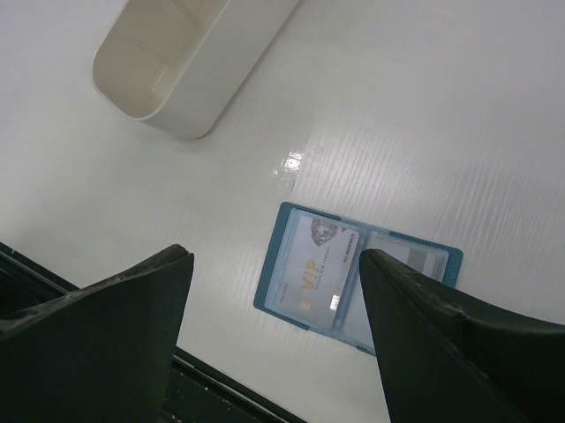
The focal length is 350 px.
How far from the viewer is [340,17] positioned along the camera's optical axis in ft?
1.06

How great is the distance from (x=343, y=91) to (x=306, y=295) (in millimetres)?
187

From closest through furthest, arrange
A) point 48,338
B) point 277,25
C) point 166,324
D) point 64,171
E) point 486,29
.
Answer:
point 48,338
point 166,324
point 486,29
point 277,25
point 64,171

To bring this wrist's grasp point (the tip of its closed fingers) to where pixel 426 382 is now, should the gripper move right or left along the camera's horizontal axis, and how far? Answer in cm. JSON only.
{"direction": "right", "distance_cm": 3.7}

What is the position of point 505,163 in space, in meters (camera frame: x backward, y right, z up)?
(-0.266, 0.174, 0.035)

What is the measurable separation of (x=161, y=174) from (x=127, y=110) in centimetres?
8.1

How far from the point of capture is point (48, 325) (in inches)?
2.37

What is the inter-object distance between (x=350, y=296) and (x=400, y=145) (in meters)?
0.13

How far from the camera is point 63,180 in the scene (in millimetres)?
427

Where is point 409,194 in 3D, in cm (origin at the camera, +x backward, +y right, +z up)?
(-28.8, 10.7, 1.2)

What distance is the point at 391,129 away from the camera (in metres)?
0.30

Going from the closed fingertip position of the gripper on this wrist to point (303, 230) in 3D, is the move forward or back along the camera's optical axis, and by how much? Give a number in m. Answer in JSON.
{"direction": "forward", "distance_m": 0.156}

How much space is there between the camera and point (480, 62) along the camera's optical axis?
0.914 ft

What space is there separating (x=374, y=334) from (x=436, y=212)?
0.609 feet

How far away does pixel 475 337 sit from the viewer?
0.201 feet

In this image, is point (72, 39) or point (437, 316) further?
point (72, 39)

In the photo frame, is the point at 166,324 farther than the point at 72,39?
No

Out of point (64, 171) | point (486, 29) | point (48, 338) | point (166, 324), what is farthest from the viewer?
point (64, 171)

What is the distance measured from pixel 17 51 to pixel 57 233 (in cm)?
27.6

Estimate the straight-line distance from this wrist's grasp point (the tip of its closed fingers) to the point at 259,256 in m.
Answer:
0.18

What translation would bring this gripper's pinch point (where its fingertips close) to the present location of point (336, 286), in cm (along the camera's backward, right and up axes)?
(-14.0, 5.0, -4.6)

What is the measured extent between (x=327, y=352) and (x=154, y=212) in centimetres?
22.7

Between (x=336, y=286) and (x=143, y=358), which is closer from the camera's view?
(x=143, y=358)

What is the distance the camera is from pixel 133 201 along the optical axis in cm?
38.6

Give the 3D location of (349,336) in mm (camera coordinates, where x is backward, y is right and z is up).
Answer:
(-288, 57, -106)

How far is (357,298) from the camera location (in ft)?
0.93

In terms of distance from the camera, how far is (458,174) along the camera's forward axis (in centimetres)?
27.7
